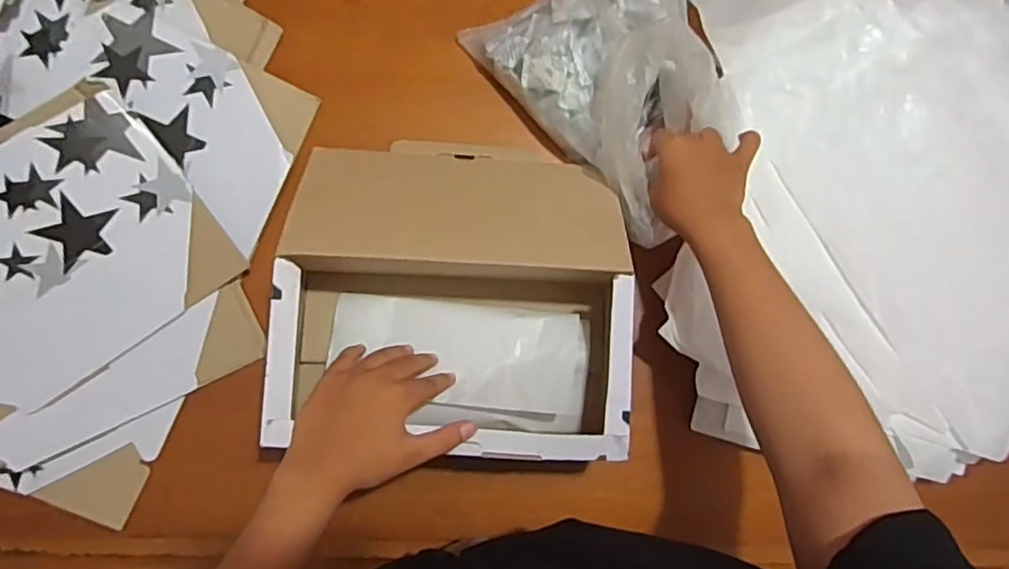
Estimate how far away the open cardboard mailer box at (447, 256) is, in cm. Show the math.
Edge pixels: (270, 303), (634, 303)
Physical size: about 30.9 cm
Apparent size = 634 - 270 = 364 px
Focal length: about 630 px
Depth = focal length * physical size / apparent size = 630 * 30.9 / 364 = 53.5 cm
